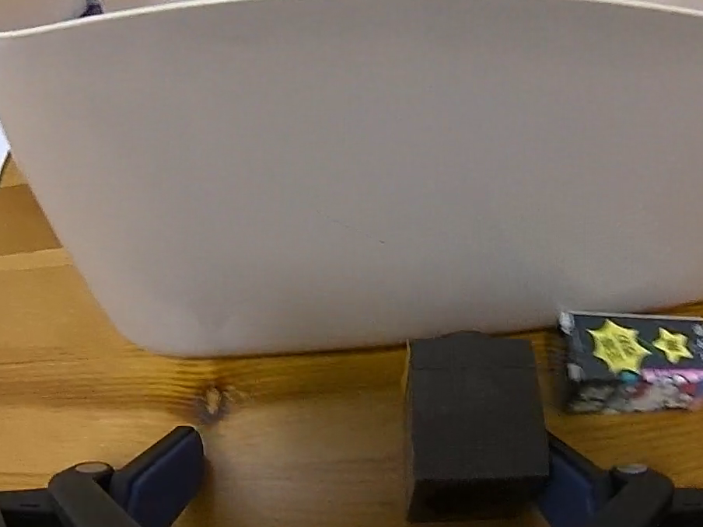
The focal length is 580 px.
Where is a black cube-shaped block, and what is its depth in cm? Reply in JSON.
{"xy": [475, 452], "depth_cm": 12.3}
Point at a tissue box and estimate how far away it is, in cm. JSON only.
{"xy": [613, 361], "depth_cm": 15.3}
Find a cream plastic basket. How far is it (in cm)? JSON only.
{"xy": [362, 98], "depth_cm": 9.8}
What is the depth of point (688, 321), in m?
0.16
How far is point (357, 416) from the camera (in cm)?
16.7
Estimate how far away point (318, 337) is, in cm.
16.3
